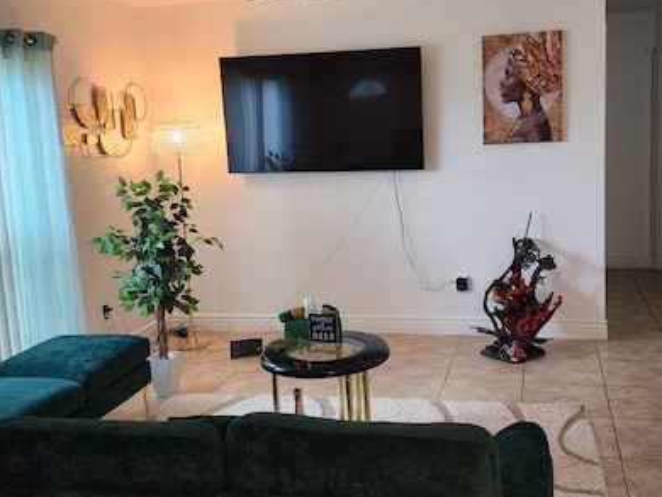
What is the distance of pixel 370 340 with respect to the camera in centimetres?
304

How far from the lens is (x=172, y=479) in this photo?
155 cm

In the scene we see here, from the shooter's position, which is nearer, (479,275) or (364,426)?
(364,426)

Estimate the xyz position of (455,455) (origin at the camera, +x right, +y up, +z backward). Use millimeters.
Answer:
(259, -424, -1340)

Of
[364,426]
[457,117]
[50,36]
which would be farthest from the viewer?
[457,117]

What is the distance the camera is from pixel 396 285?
15.7 ft

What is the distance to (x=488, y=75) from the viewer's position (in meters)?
4.26

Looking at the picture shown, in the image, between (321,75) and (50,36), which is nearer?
(50,36)

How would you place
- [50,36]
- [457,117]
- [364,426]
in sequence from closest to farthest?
[364,426]
[50,36]
[457,117]

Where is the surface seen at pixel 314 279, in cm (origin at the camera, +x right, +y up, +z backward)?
(-11, -23, -495)

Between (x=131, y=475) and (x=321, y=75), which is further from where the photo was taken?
(x=321, y=75)

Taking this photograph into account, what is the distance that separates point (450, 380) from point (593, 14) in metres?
2.51

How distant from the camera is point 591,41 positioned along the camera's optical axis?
4.04 metres

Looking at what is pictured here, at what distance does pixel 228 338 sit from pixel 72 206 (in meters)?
1.60

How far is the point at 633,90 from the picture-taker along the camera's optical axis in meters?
5.97

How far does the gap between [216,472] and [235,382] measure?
264 centimetres

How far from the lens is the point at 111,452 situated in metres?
1.58

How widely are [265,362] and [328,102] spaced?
7.49ft

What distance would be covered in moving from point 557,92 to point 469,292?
5.00 feet

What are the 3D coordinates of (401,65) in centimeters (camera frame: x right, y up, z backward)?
(49, 127, -437)

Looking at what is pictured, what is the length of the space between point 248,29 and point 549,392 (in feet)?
10.6

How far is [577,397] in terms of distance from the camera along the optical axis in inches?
138

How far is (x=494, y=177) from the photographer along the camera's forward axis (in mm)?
4399
